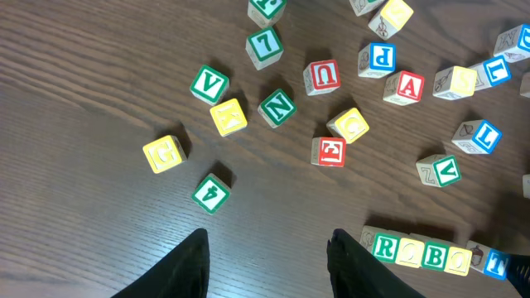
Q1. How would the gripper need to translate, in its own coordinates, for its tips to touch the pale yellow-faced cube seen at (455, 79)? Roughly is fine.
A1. 9 inches right / 0 inches up / 9 inches forward.

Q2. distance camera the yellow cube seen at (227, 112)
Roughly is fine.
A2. 11 inches.

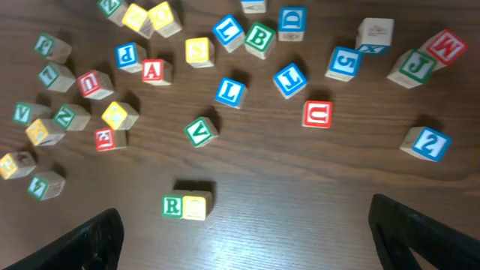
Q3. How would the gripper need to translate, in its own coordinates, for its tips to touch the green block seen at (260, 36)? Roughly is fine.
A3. 1 inch right / 2 inches up / 10 inches forward.

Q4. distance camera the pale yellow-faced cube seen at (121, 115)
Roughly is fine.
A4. 13 inches.

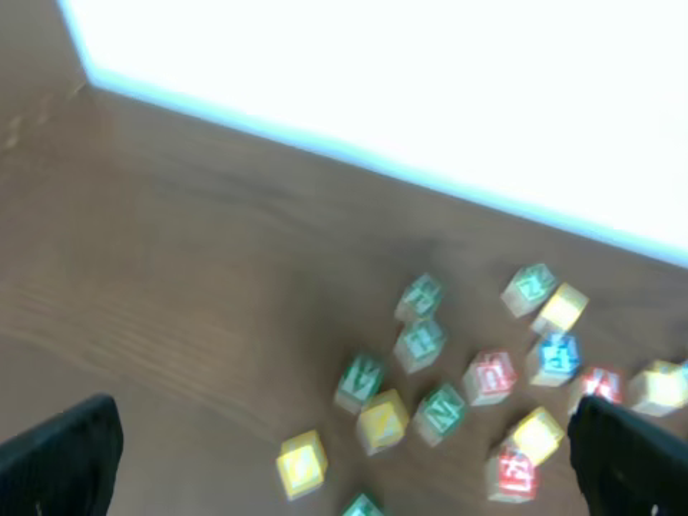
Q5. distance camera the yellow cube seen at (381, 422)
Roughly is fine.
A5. 15 inches.

